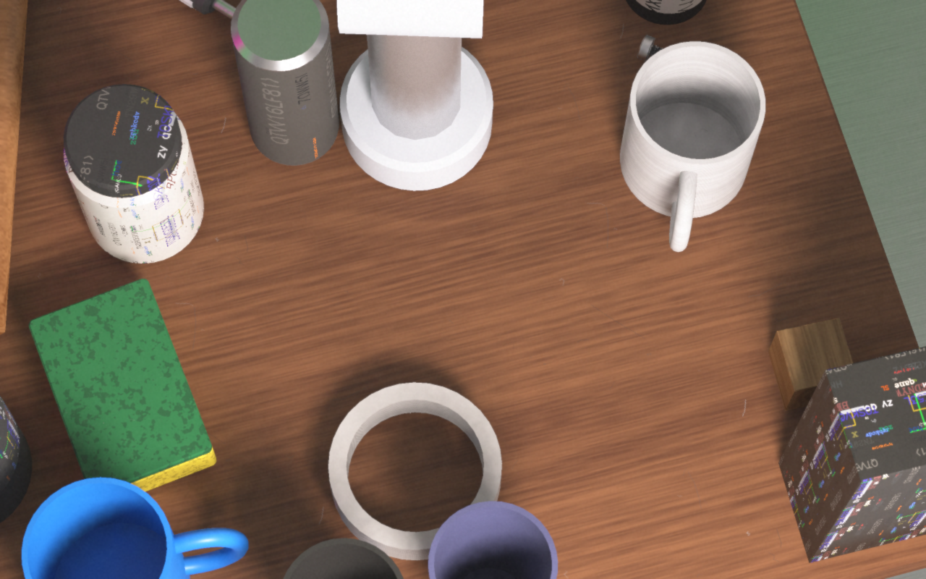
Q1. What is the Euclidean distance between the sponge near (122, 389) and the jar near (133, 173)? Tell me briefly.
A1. The estimated distance from the jar near (133, 173) to the sponge near (122, 389) is 0.4 ft.

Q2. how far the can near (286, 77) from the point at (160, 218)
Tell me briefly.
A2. The straight-line distance between the can near (286, 77) and the point at (160, 218) is 0.4 ft.

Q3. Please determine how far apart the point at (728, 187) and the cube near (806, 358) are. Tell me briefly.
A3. The point at (728, 187) and the cube near (806, 358) are 0.4 ft apart.

